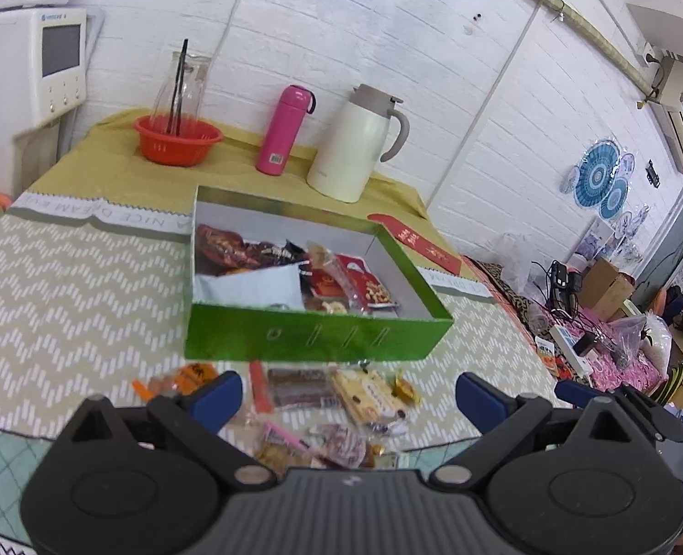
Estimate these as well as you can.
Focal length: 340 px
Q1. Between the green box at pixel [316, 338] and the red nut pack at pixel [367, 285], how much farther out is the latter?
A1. about 5.6 inches

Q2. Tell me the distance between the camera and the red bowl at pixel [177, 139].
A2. about 19.7 inches

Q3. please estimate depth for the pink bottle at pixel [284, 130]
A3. about 25.8 inches

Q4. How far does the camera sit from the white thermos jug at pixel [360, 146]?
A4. about 26.6 inches

